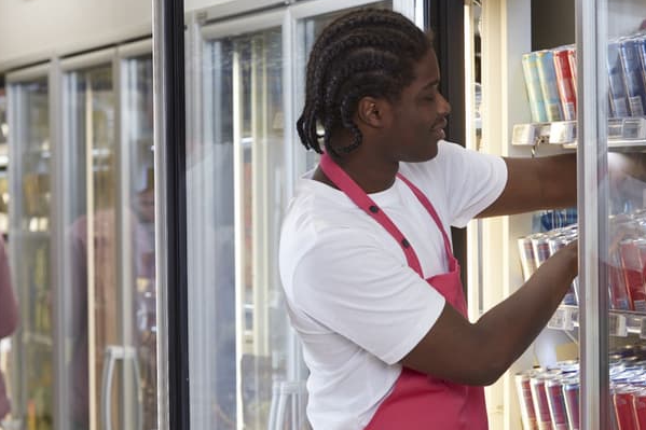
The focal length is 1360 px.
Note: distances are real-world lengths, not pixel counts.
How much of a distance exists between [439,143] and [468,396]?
58 centimetres

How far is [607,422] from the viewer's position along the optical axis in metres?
2.85

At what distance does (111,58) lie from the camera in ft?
16.5

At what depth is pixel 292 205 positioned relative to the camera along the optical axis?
2.76 m

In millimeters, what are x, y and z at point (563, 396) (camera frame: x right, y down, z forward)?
(595, 449, 3390)

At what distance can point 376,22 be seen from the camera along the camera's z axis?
273 cm

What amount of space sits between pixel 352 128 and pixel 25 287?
3.68 metres

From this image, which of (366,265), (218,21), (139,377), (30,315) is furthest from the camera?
(30,315)

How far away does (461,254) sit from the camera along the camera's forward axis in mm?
3549

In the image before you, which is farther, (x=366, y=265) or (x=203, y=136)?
(x=203, y=136)

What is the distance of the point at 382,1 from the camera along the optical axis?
3.39m

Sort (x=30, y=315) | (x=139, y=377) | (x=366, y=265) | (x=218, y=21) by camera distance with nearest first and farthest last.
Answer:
(x=366, y=265) < (x=218, y=21) < (x=139, y=377) < (x=30, y=315)

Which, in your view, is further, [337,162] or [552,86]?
[552,86]

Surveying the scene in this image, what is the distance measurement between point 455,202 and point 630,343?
0.49m

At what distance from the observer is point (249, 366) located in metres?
3.46

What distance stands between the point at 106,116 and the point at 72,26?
0.41 metres

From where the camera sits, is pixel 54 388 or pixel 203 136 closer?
pixel 203 136

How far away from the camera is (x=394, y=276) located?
254cm

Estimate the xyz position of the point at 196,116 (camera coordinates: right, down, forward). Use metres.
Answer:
(-0.29, -0.23, 3.14)

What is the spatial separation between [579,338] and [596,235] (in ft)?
0.72

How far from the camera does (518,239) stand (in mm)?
3555

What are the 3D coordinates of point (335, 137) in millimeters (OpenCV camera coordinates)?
(26, -157, 2756)

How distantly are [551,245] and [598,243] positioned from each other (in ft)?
2.00
